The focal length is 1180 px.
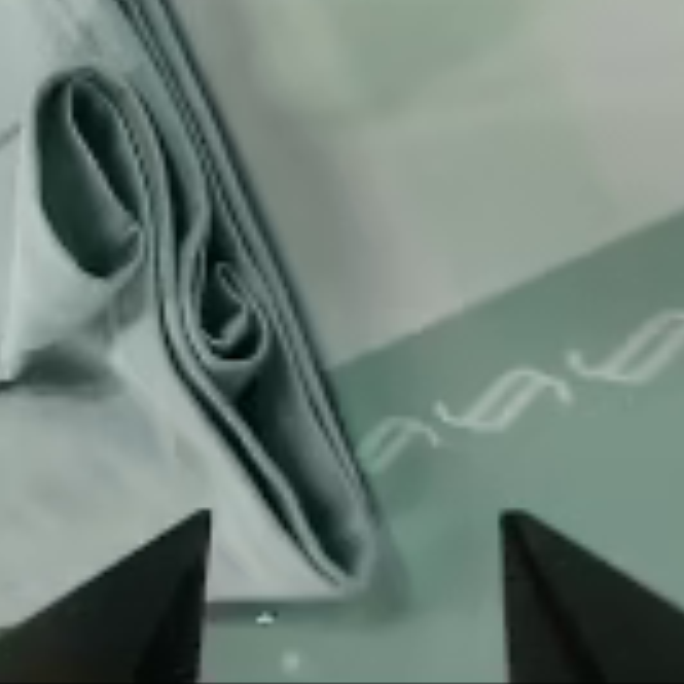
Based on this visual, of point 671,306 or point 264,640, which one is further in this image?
point 264,640

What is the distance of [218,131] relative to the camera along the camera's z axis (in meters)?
0.276

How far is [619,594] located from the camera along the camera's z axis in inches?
6.23

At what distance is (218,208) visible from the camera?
27.8cm

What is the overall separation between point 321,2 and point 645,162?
78 millimetres

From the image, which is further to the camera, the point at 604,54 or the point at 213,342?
the point at 213,342

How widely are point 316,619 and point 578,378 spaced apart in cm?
11.3

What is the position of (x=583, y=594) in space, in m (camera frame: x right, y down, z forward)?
(0.032, 0.034, 0.159)

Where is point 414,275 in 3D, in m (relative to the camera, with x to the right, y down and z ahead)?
(0.015, -0.014, 0.250)

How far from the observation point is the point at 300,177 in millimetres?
262

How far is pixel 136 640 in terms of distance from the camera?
0.147 meters

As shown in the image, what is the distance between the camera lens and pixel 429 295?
249 millimetres

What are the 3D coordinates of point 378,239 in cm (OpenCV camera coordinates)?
(0.8, -2.2, 25.4)

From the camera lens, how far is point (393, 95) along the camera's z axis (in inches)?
9.41

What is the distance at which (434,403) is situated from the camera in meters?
0.258

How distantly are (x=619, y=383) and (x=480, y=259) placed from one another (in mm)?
37

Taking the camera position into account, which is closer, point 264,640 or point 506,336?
point 506,336

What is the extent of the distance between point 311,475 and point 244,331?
0.039 meters

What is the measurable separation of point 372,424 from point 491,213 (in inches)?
2.49

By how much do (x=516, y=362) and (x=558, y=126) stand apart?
50 millimetres

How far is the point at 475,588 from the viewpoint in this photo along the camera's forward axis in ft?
0.876
